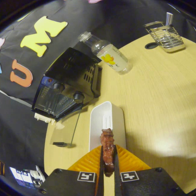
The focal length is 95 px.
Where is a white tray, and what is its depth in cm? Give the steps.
Pixel: (97, 118)
Edges: (89, 126), (124, 124)
Apparent size = sqrt((124 - 89)^2 + (126 - 124)^2) = 35 px
True size ≈ 7.3 cm
Distance from the camera = focal length * true size / apparent size = 95 * 7.3 / 35 = 19.8 cm
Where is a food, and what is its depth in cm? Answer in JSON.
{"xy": [108, 148], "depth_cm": 10.6}
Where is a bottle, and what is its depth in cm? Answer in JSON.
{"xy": [108, 54], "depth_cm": 20.0}
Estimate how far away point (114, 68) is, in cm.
24.3
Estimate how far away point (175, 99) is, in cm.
13.8
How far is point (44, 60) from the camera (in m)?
0.514
